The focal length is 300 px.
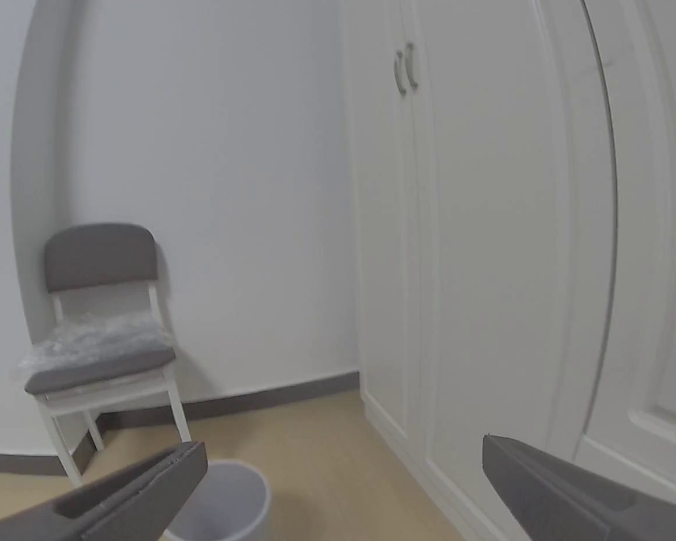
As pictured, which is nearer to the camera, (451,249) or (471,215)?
(471,215)

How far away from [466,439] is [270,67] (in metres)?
1.351

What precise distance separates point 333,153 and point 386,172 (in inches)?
19.57

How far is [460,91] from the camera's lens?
460 mm

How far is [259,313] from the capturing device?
44.85 inches

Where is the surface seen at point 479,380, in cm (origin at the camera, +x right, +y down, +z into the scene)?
(25.4, 19.2, 48.4)

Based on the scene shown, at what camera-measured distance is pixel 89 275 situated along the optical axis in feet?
2.669

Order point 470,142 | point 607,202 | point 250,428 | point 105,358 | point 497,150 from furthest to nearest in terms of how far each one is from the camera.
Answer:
point 250,428
point 105,358
point 470,142
point 497,150
point 607,202

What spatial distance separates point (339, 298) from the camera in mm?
1242

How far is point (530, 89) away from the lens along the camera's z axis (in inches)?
13.09

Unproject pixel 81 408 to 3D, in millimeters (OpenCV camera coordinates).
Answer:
(-624, 320, 541)

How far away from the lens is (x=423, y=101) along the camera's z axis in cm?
56.0

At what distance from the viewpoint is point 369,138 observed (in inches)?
31.93

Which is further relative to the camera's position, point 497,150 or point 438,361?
point 438,361

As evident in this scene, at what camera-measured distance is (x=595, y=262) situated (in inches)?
11.08

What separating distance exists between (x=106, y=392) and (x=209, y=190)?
739mm

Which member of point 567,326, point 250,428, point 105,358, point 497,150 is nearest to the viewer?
point 567,326

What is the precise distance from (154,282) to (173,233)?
7.38 inches

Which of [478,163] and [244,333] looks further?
[244,333]

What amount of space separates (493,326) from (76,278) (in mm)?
1156

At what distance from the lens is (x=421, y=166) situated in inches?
23.64

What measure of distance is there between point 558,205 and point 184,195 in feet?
3.562

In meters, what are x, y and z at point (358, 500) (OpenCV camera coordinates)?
(0.057, 0.623, 0.686)
